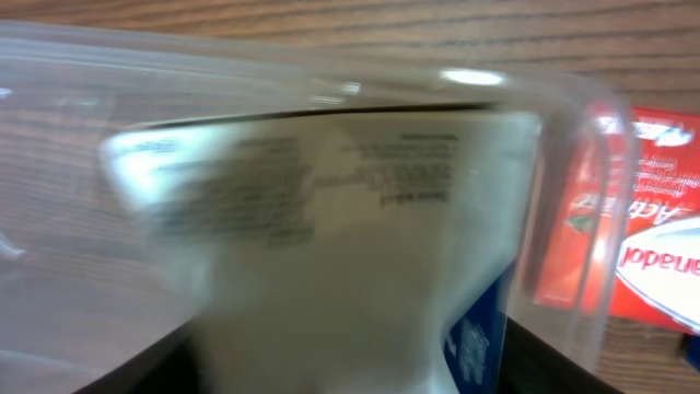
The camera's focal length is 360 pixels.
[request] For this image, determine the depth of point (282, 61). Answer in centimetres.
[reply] About 18.3 centimetres.
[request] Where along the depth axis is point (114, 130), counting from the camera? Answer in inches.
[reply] About 8.0 inches.
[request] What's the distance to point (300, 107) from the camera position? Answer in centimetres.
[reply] About 18.6 centimetres.
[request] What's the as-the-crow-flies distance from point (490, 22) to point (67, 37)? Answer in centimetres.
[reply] About 22.6 centimetres.
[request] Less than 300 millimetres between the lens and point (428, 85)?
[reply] Yes.
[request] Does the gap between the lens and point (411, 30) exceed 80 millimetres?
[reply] Yes.
